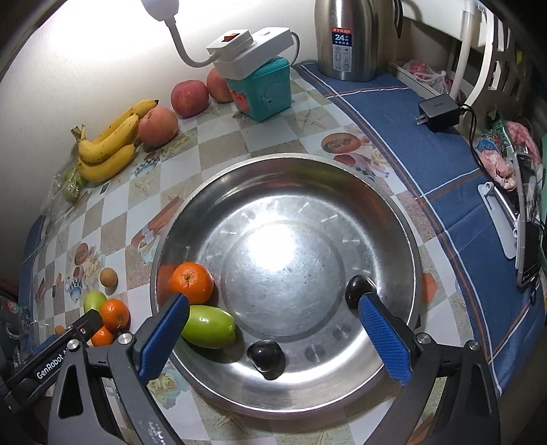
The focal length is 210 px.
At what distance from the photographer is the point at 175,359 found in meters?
0.140

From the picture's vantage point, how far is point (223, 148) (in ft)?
0.882

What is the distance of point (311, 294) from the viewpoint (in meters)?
0.178

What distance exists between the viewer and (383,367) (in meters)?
0.114

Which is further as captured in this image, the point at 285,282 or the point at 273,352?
the point at 285,282

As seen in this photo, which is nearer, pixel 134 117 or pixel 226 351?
pixel 226 351

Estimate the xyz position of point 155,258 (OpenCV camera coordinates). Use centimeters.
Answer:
(-11.4, 2.3, 18.1)

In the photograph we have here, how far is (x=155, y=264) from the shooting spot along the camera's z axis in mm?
179

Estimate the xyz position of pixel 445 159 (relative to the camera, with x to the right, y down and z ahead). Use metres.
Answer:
(0.246, -0.108, 0.208)

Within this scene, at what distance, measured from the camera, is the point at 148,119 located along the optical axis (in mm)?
269

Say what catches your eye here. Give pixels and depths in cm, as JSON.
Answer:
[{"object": "orange", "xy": [191, 282], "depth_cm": 16.6}, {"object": "green fruit", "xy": [208, 327], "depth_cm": 14.9}]

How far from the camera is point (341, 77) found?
313mm

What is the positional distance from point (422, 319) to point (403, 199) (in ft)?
0.420

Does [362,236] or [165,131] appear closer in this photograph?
[362,236]

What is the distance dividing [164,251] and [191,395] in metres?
0.149

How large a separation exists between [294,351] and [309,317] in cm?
3.2

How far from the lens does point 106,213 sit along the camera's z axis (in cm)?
27.0

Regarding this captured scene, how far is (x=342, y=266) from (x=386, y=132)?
20.7cm
